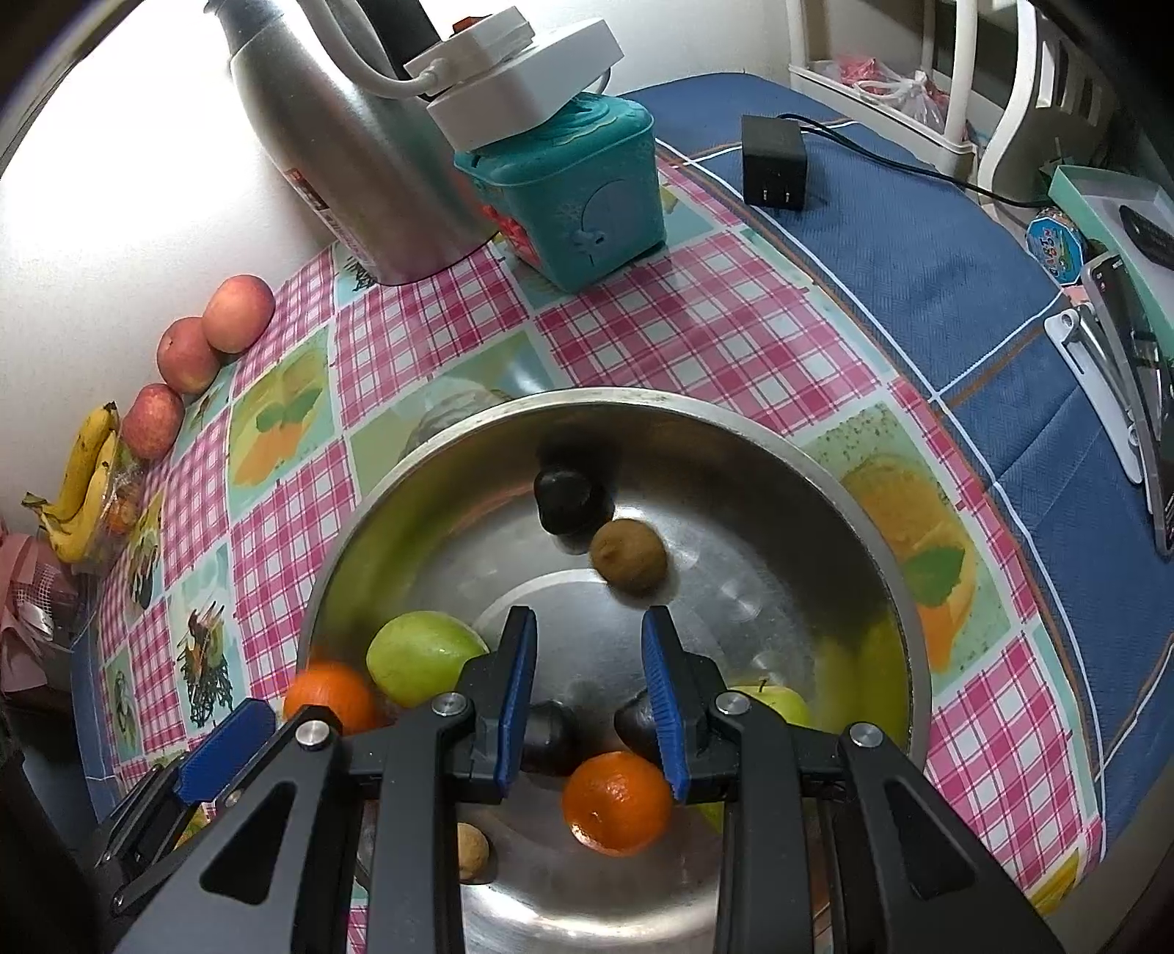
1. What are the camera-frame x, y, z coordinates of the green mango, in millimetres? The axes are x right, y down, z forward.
(-54, 51, 138)
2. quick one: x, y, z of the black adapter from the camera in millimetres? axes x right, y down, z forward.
(103, -182, 181)
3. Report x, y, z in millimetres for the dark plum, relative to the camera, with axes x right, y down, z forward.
(-8, -2, 161)
